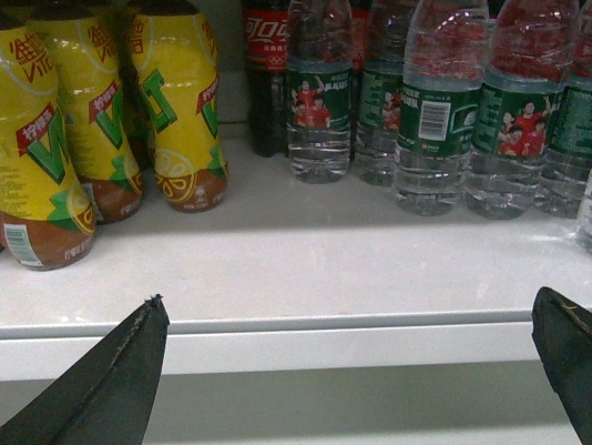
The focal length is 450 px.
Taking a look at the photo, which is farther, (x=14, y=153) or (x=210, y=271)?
(x=210, y=271)

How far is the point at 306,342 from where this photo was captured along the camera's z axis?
0.293m

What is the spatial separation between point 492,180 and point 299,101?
0.617ft

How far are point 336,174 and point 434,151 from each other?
121mm

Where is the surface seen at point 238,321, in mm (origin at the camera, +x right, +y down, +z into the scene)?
(-37, 65, 296)

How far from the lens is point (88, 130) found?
0.352 m

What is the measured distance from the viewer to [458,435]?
0.488 meters

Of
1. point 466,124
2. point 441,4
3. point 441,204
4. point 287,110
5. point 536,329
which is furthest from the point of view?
point 287,110

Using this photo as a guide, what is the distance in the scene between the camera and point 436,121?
35.4cm

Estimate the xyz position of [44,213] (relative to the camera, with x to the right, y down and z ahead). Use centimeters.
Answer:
(-17.7, -0.6, 31.8)

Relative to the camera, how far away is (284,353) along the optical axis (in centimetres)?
29.5

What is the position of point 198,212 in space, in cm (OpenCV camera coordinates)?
(-8.9, -0.9, 41.4)

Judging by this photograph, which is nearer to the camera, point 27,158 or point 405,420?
point 27,158

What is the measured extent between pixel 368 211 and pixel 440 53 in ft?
0.492

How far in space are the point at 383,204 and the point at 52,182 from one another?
277 millimetres

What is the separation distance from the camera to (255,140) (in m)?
0.518

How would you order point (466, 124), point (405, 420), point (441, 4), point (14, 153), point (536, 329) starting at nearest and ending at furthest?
point (536, 329) → point (14, 153) → point (441, 4) → point (466, 124) → point (405, 420)

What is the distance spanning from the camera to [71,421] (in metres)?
0.066

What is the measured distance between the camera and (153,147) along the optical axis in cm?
41.3

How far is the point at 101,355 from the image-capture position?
80 millimetres

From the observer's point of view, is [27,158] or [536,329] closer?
[536,329]

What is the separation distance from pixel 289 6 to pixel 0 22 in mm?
224

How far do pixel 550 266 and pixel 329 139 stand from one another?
0.734ft
